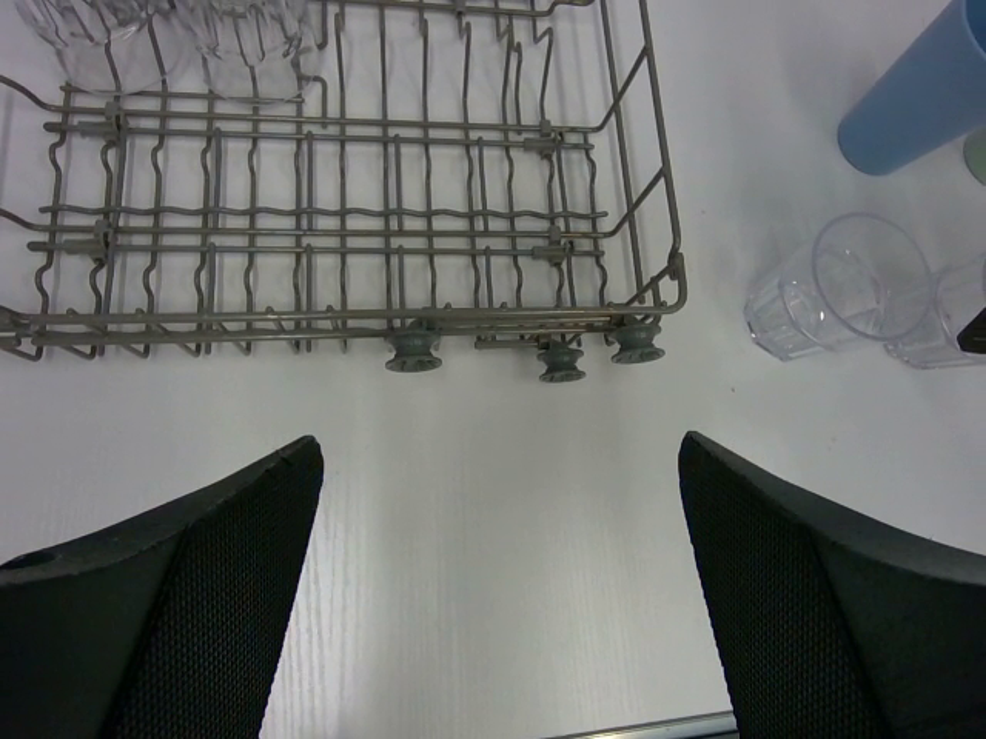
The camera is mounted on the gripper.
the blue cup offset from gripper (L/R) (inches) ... right 11.6
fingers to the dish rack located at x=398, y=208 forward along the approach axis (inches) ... 10.3
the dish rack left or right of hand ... left
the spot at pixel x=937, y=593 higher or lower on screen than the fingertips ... lower
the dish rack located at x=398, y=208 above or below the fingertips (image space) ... above
